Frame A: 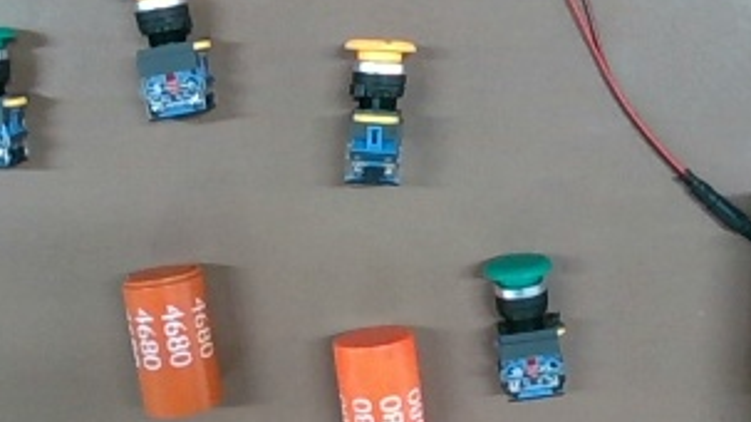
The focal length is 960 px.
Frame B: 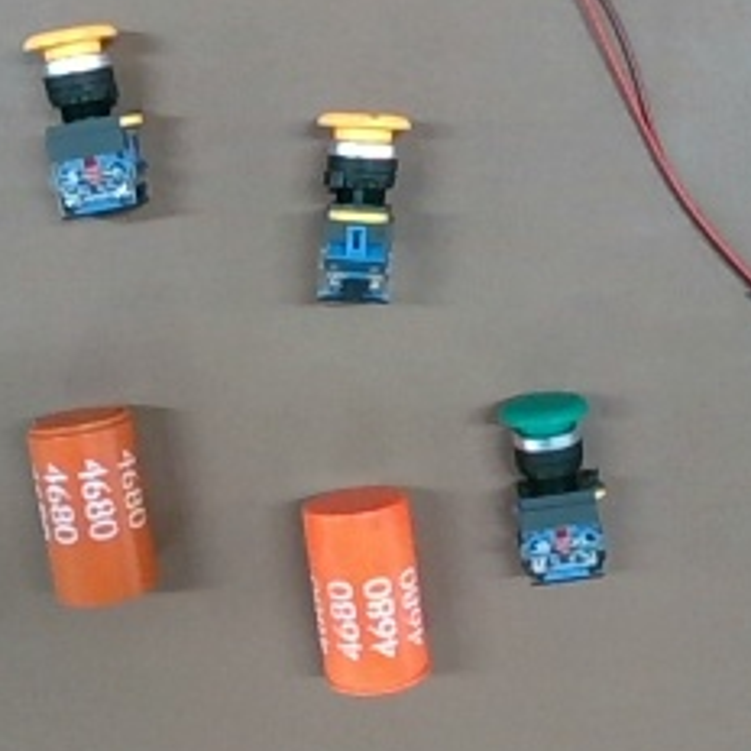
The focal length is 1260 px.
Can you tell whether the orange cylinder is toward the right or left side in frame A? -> left
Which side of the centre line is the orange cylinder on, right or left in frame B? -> left
